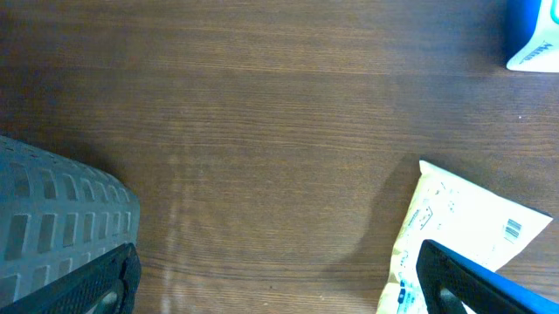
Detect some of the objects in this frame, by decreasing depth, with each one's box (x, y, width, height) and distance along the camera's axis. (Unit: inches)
white plastic packet: [377, 160, 175, 154], 11.3 in
gray plastic basket: [0, 136, 140, 171], 8.1 in

